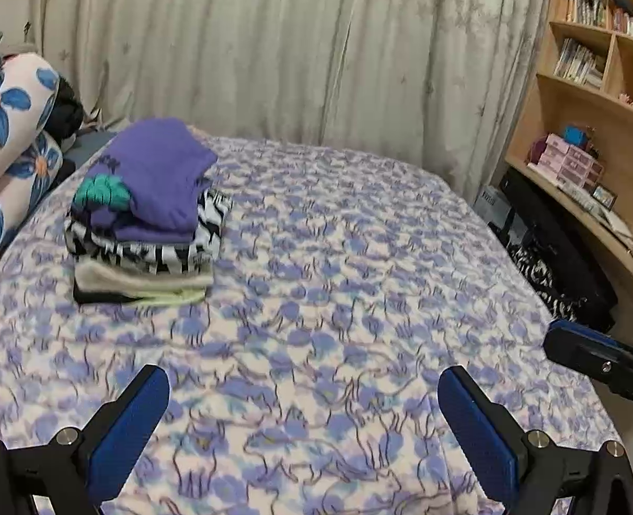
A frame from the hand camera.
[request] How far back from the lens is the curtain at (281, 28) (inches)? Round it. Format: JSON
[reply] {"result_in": 43}
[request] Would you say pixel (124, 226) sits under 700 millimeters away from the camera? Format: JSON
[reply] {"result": true}
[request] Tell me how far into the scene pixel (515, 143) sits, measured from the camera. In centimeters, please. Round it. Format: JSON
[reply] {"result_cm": 126}
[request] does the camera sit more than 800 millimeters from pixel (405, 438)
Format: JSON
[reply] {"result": false}
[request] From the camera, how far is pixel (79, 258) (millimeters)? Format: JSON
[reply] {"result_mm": 474}
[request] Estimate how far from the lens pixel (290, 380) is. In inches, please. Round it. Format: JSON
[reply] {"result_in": 19}
